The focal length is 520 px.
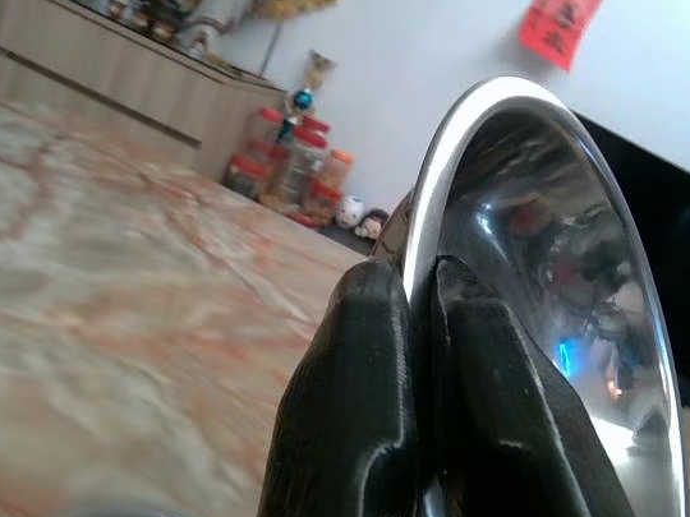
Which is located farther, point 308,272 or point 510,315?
point 308,272

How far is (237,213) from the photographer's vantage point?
2.806 ft

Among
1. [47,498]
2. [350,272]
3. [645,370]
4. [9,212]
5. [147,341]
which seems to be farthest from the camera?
[9,212]

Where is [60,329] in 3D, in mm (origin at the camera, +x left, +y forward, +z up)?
(217, 404, -55)

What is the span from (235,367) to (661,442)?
1.152ft

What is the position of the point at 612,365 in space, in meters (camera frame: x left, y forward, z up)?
(-0.102, 0.192, -0.041)

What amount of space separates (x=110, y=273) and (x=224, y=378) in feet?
0.547

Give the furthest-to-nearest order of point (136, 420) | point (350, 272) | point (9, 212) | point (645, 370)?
point (9, 212) → point (136, 420) → point (645, 370) → point (350, 272)

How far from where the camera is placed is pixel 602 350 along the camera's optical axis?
193mm

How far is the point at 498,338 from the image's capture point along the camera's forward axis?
68 millimetres

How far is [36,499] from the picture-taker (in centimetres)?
27.7

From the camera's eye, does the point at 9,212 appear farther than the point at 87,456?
Yes

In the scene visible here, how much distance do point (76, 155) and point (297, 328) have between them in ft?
1.493

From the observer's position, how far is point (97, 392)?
363 mm

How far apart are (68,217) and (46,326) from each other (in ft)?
0.711

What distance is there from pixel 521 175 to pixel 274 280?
53.3 cm

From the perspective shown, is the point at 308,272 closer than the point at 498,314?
No

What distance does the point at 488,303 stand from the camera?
0.247ft

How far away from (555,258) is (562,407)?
13.8 cm

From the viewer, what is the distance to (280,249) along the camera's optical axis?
2.584 ft

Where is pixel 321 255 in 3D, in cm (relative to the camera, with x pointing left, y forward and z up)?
(3.8, 85.1, 0.3)

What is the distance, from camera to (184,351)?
0.448 m

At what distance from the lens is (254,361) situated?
0.482 meters
